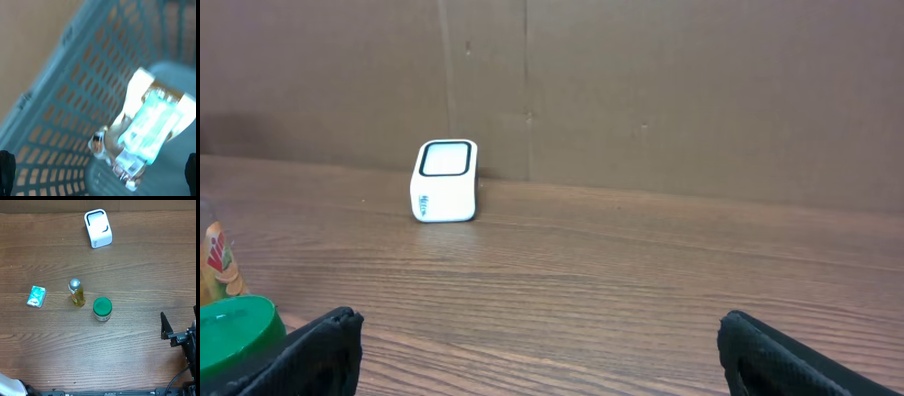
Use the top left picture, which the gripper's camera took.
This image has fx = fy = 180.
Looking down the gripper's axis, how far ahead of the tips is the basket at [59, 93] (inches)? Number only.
6.4
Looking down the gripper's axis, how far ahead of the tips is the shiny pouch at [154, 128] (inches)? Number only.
8.6
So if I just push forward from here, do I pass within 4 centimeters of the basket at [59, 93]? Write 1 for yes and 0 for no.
0
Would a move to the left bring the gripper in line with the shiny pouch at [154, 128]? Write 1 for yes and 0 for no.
0
